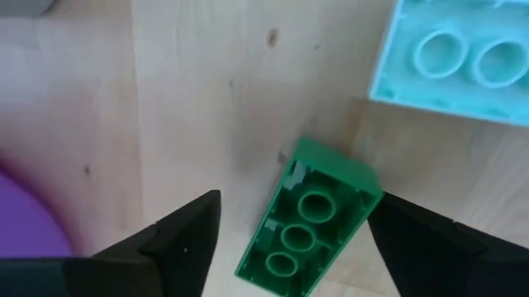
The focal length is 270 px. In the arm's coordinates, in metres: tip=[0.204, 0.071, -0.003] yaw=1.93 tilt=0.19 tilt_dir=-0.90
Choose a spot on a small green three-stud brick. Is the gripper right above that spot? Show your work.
Small green three-stud brick: pixel (310, 218)
Where the gripper would land: (291, 197)
Offset right in the image ~ 0.008 m
Offset up in the image ~ 0.001 m
Image right, in the arm's axes = (cos(yaw), sin(yaw)) = (cos(1.93), sin(1.93)) = (-0.352, 0.936)
Image up, in the arm's axes = (-sin(yaw), cos(yaw)) = (-0.936, -0.352)
Move = offset right * image right + offset up * image up = 0.008 * (-0.352, 0.936) + 0.001 * (-0.936, -0.352) = (-0.004, 0.007) m
New position = tip + move = (0.204, 0.071) + (-0.004, 0.007) = (0.200, 0.078) m
Distance to move = sqrt((-0.004)**2 + 0.007**2) = 0.008 m
Lined up (within 0.02 m)? 0.008 < 0.02, so yes
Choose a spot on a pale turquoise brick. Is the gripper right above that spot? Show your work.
Pale turquoise brick: pixel (450, 57)
Where the gripper would land: (291, 197)
Offset right in the image ~ 0.043 m
Offset up in the image ~ 0.055 m
Image right, in the arm's axes = (cos(yaw), sin(yaw)) = (cos(1.93), sin(1.93)) = (-0.352, 0.936)
Image up, in the arm's axes = (-sin(yaw), cos(yaw)) = (-0.936, -0.352)
Move = offset right * image right + offset up * image up = 0.043 * (-0.352, 0.936) + 0.055 * (-0.936, -0.352) = (-0.067, 0.021) m
New position = tip + move = (0.204, 0.071) + (-0.067, 0.021) = (0.137, 0.092) m
Distance to move = sqrt((-0.067)**2 + 0.021**2) = 0.070 m
Lined up (within 0.02 m)? 0.070 >= 0.02, so no
